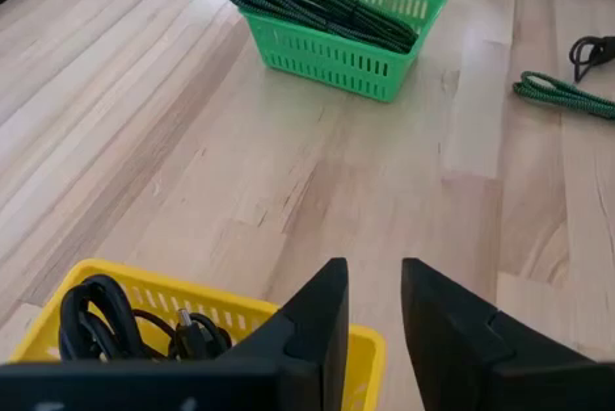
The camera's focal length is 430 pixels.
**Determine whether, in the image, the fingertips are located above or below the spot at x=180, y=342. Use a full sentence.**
The fingertips appear above the spot at x=180, y=342 in the image.

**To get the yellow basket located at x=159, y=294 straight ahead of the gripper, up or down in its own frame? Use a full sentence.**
For pointing at the yellow basket located at x=159, y=294, the required vertical shift in the gripper frame is down.

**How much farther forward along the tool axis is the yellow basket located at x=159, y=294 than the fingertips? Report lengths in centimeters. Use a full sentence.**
Counting only the direction the gripper points, the yellow basket located at x=159, y=294 is ahead of the jaw tips by 7.9 cm.

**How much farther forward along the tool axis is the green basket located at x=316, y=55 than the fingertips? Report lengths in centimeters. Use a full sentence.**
Counting only the direction the gripper points, the green basket located at x=316, y=55 is ahead of the jaw tips by 27.7 cm.

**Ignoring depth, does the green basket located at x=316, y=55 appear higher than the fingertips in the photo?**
Yep.

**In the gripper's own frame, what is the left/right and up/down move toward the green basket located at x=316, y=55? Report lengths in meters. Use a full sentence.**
To center the green basket located at x=316, y=55 on the tool axis, the gripper moves 0.030 m to the left and 0.053 m up.

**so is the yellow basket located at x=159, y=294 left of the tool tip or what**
yep

